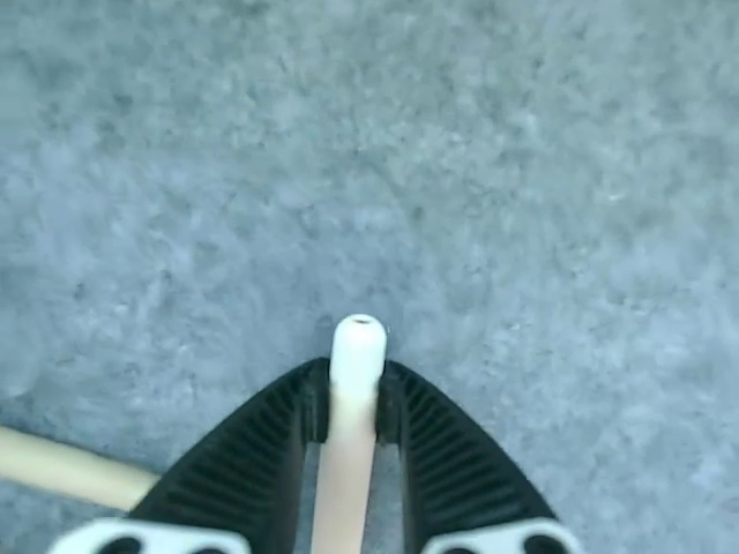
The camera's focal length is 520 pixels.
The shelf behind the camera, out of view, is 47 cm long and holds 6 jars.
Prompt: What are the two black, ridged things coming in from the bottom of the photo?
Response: Gripper fingers

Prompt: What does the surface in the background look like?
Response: It is a mottled grey surface with a slightly bluish tint.

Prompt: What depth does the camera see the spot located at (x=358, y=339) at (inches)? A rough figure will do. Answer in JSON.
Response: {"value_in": 4}

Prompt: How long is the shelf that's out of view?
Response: The shelf is 47 cm long.

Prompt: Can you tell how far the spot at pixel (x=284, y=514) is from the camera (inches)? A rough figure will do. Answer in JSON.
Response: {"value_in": 3}

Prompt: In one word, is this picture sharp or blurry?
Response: Blurry

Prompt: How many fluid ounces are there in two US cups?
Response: 16 fluid ounces

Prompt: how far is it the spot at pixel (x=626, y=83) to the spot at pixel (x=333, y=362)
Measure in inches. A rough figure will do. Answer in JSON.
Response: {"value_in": 3}

